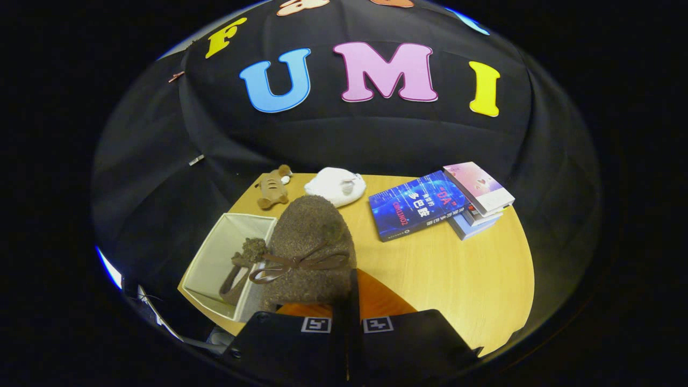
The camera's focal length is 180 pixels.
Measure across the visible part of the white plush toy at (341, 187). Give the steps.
Actual size ≈ 16.2 cm
Edges: (315, 175), (360, 196)
Size in the image = √((360 - 315)² + (196 - 175)²) = 50 px
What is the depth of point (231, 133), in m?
0.748
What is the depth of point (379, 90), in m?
0.512
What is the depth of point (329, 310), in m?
0.083
